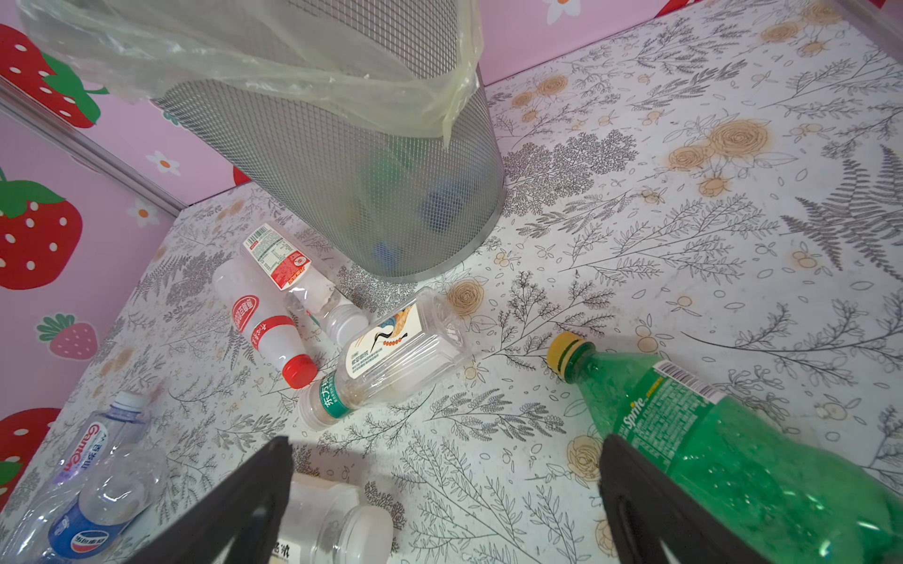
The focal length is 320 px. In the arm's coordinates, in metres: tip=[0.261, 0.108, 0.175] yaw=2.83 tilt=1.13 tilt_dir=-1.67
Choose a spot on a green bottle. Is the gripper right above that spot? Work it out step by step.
Green bottle: pixel (732, 440)
Going straight down, the gripper lands at: (537, 487)
Error right in the image ~ 0.102 m
Error up in the image ~ 0.012 m
Image right, in the arm's axes = (cos(yaw), sin(yaw)) = (cos(2.83), sin(2.83)) = (-0.952, 0.307)
Image up, in the arm's axes = (-sin(yaw), cos(yaw)) = (-0.307, -0.952)
Move = error right * image right + error up * image up = 0.102 * (-0.952, 0.307) + 0.012 * (-0.307, -0.952) = (-0.101, 0.020) m
New position = tip + move = (0.261, 0.108) + (-0.101, 0.020) = (0.160, 0.128) m
Length of the move = sqrt((-0.101)**2 + 0.020**2) = 0.103 m
Lined up (within 0.02 m)? 0.103 >= 0.02, so no
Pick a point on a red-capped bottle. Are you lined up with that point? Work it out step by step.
Red-capped bottle: pixel (268, 332)
Going straight down, the gripper lands at: (537, 487)
Error right in the image ~ -0.262 m
Error up in the image ~ 0.141 m
Image right, in the arm's axes = (cos(yaw), sin(yaw)) = (cos(2.83), sin(2.83)) = (-0.952, 0.307)
Image up, in the arm's axes = (-sin(yaw), cos(yaw)) = (-0.307, -0.952)
Move = error right * image right + error up * image up = -0.262 * (-0.952, 0.307) + 0.141 * (-0.307, -0.952) = (0.206, -0.215) m
New position = tip + move = (0.261, 0.108) + (0.206, -0.215) = (0.467, -0.107) m
Length of the move = sqrt(0.206**2 + (-0.215)**2) = 0.298 m
Lined up (within 0.02 m)? 0.298 >= 0.02, so no
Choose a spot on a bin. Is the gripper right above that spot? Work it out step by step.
Bin: pixel (342, 146)
Going straight down, the gripper lands at: (537, 487)
Error right in the image ~ -0.068 m
Error up in the image ~ 0.170 m
Image right, in the arm's axes = (cos(yaw), sin(yaw)) = (cos(2.83), sin(2.83)) = (-0.952, 0.307)
Image up, in the arm's axes = (-sin(yaw), cos(yaw)) = (-0.307, -0.952)
Move = error right * image right + error up * image up = -0.068 * (-0.952, 0.307) + 0.170 * (-0.307, -0.952) = (0.013, -0.183) m
New position = tip + move = (0.261, 0.108) + (0.013, -0.183) = (0.274, -0.075) m
Length of the move = sqrt(0.013**2 + (-0.183)**2) = 0.183 m
Lined up (within 0.02 m)? 0.183 >= 0.02, so no
